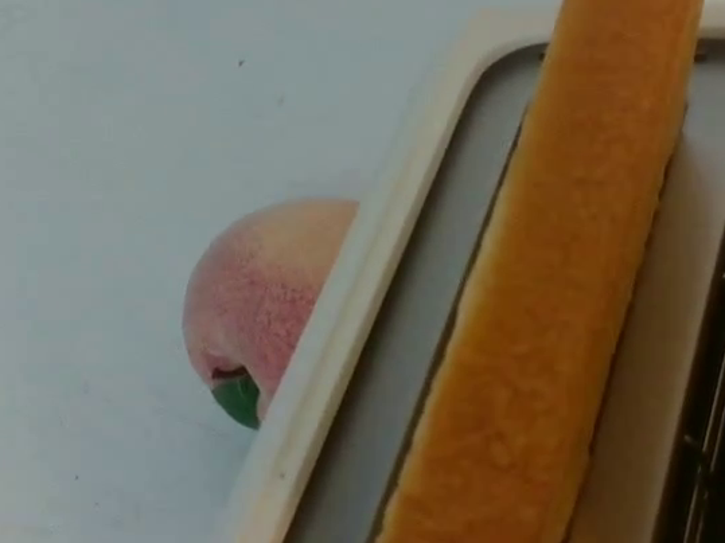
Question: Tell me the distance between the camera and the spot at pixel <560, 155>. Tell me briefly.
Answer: Maybe 0.164 m.

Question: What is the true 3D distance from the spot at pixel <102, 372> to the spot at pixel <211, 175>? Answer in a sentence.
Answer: That's roughly 0.100 m.

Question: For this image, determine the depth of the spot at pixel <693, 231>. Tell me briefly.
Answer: Depth: 0.205 m.

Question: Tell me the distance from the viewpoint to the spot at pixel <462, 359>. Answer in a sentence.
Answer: It's roughly 0.152 m from the lens.

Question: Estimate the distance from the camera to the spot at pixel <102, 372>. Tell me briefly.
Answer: 0.465 m, roughly.

